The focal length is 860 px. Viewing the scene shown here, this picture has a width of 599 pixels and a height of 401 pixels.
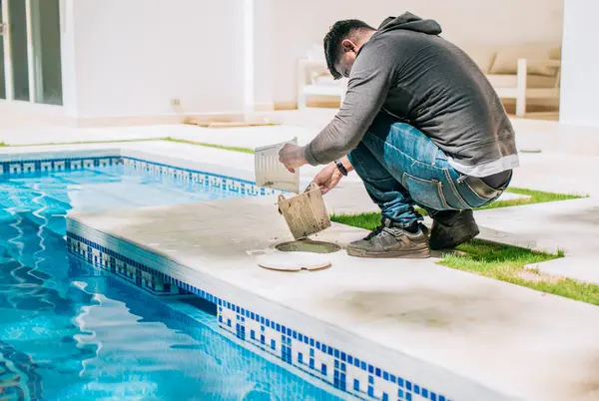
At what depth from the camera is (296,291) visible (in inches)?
107

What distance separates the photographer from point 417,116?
116 inches

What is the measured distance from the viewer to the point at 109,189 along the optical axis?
648 cm

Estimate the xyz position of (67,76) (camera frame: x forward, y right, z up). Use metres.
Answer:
(10.59, -2.86, 1.53)

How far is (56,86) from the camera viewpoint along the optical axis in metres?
11.1

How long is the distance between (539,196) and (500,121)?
2052 millimetres

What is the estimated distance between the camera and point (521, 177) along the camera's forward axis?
5832mm

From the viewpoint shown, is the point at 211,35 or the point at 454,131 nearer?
the point at 454,131

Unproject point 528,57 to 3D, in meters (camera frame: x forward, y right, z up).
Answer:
(12.22, 3.26, 2.04)

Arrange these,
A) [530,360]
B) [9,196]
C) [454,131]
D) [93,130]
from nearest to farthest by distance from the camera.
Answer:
[530,360] → [454,131] → [9,196] → [93,130]

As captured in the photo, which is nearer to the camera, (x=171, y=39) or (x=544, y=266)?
(x=544, y=266)

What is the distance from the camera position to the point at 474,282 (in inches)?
111

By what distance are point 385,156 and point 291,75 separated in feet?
32.9

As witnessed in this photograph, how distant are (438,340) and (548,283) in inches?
30.3

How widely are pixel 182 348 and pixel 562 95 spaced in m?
5.54

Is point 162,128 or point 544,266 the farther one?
point 162,128

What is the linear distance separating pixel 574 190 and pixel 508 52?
7402 mm

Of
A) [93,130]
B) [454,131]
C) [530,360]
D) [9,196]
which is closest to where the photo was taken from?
[530,360]

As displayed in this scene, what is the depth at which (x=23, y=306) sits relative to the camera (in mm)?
3223

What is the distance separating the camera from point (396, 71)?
284 centimetres

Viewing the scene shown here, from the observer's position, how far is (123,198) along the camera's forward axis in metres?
6.07

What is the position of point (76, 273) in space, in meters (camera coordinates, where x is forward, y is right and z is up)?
(3.73, -0.97, -0.32)

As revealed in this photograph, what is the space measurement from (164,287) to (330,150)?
3.01 ft
